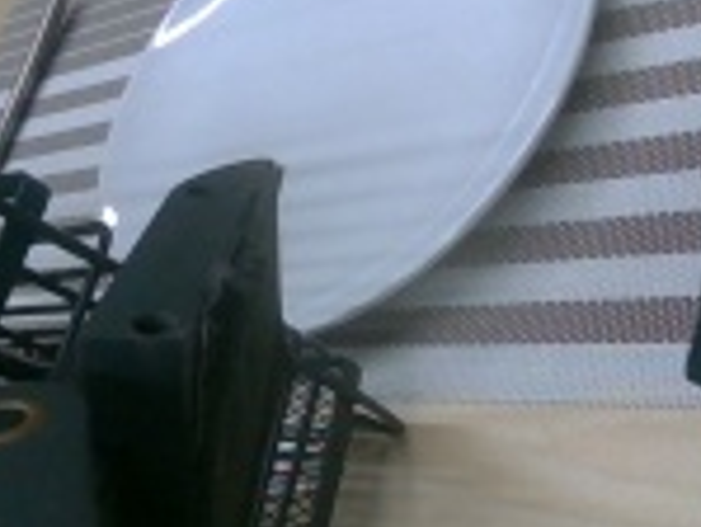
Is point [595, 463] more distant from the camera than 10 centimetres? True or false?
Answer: true
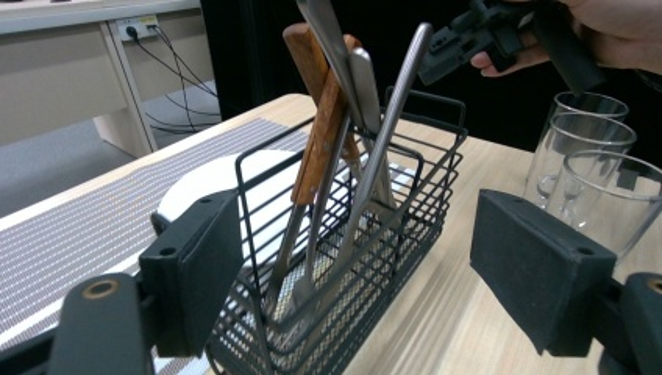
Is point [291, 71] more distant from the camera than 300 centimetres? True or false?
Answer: false
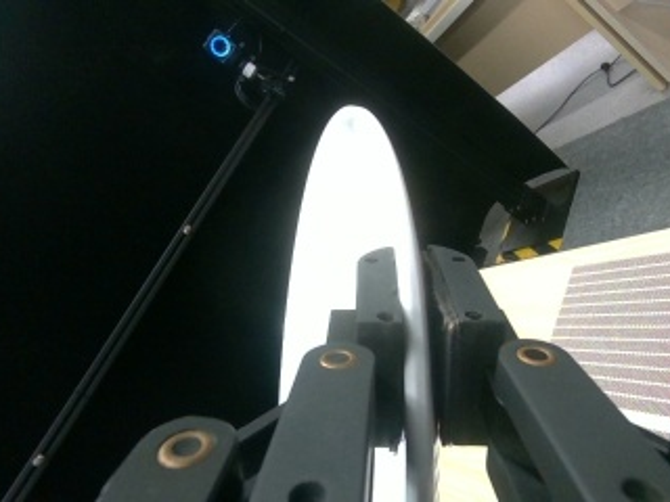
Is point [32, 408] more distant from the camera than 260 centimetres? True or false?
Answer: false
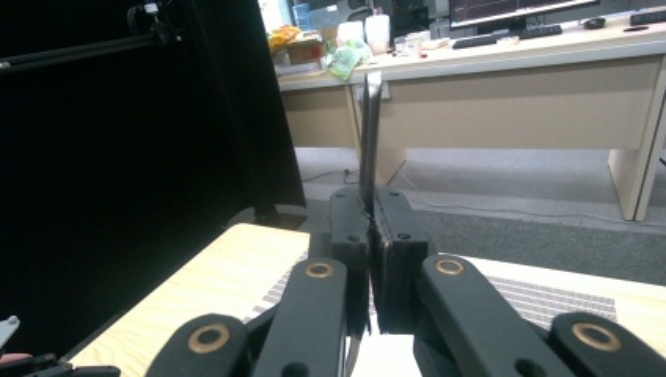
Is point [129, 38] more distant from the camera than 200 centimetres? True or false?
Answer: false
